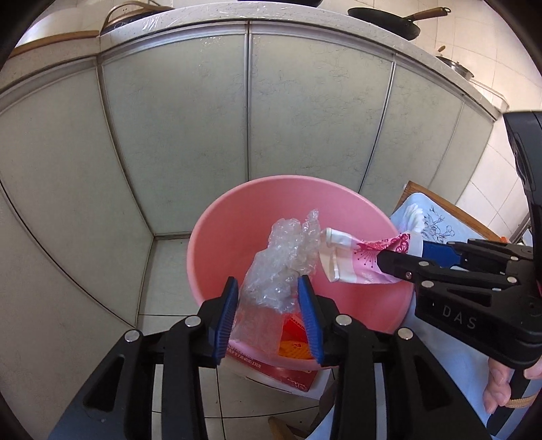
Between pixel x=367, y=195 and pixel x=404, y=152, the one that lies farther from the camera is pixel x=367, y=195.
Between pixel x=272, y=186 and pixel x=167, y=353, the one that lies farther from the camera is pixel x=272, y=186.
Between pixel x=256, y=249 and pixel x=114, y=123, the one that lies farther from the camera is pixel x=114, y=123.
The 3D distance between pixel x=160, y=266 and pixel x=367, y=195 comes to 82.8 centimeters.
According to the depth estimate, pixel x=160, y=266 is 69.0 centimeters from the camera.
